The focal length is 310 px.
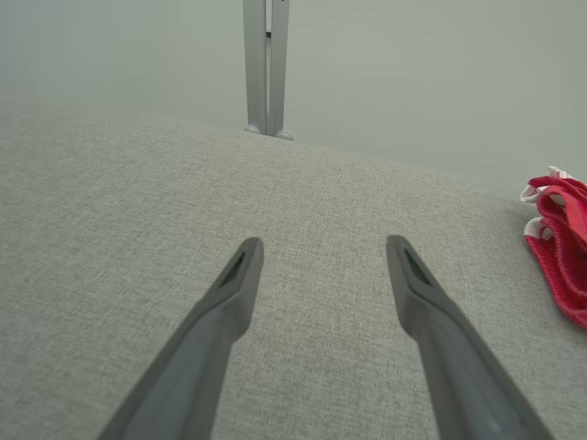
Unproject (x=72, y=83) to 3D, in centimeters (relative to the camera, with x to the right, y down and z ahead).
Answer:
(-49.5, -30.6, 71.0)

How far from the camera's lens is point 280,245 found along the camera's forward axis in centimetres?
20.1

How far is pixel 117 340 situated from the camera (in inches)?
5.77

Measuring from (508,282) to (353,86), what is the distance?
1.524 ft

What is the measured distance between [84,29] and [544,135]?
900 millimetres

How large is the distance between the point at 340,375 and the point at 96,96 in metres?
0.81

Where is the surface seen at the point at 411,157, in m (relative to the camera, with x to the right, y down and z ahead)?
(0.236, -0.126, 0.606)

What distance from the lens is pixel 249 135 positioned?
34.5cm

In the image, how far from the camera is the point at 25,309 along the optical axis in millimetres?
155

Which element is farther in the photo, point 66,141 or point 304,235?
point 66,141

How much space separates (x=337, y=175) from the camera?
286mm

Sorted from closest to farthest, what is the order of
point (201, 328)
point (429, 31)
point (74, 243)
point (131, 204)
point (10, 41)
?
point (201, 328), point (74, 243), point (131, 204), point (429, 31), point (10, 41)

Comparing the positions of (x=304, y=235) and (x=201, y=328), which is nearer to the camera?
(x=201, y=328)

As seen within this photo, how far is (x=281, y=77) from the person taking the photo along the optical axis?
586 mm

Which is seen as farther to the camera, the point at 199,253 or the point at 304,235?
the point at 304,235

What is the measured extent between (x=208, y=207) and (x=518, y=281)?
217mm

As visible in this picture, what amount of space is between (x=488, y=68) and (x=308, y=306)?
53.4 centimetres

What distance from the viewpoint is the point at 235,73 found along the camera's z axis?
1.981 feet

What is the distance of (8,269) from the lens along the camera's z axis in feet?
0.56

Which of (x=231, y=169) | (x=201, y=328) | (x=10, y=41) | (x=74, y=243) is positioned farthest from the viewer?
(x=10, y=41)

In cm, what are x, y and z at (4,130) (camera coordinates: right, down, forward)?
(-27.1, -8.5, 29.7)

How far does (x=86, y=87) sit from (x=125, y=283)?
0.73m

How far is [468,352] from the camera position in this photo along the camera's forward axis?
6.4 centimetres
